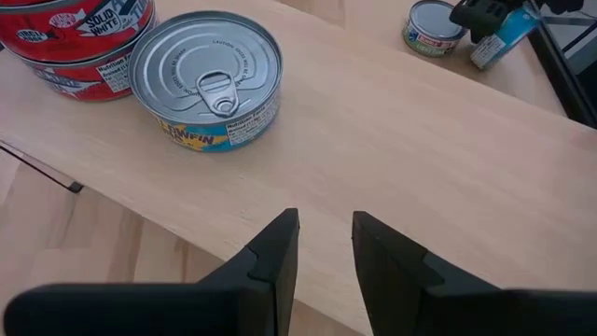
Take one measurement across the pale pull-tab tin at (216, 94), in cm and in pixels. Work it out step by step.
Actual span ≈ 1.8 cm
Opposite edges: (203, 98), (235, 89)
Span in pixels = √((235 - 203)² + (98 - 89)²) = 33 px
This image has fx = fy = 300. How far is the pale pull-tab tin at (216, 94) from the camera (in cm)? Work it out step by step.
Distance from the camera = focal length × actual span / span in pixels = 300 × 1.8 / 33 = 16.4 cm
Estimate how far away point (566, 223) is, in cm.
17.8
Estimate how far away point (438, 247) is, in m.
0.166
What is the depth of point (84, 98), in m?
0.184
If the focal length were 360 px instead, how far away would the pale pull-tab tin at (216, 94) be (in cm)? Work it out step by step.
Distance from the camera = focal length × actual span / span in pixels = 360 × 1.8 / 33 = 19.6 cm
